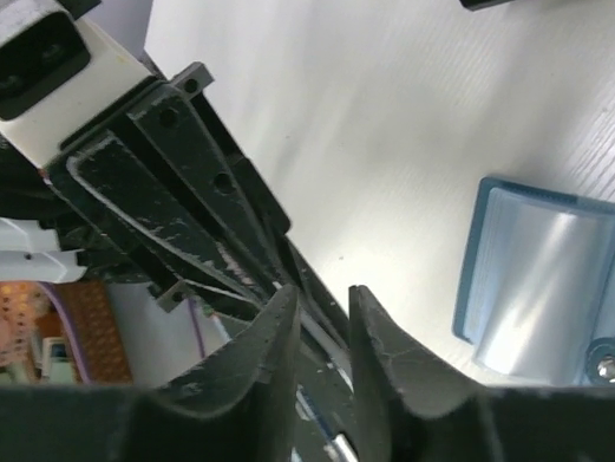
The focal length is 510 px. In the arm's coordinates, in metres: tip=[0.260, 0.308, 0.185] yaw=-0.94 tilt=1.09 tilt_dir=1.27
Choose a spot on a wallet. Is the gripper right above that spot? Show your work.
Wallet: pixel (596, 287)
Where the gripper would land: (561, 251)
Gap right in the picture ≈ 0.013 m
Gap up in the picture ≈ -0.017 m
Picture right, in the arm's axes = (cos(yaw), sin(yaw)) = (cos(-0.94), sin(-0.94)) = (0.590, -0.808)
Picture up, in the arm's axes = (-sin(yaw), cos(yaw)) = (0.808, 0.590)
Move = gap right * picture right + gap up * picture up = 0.013 * (0.590, -0.808) + (-0.017) * (0.808, 0.590) = (-0.006, -0.021) m
Target = tip + move = (0.260, 0.308) + (-0.006, -0.021) = (0.254, 0.287) m
Length of the move = sqrt((-0.006)^2 + (-0.021)^2) = 0.022 m
Lined up (within 0.02 m)? 0.022 >= 0.02, so no
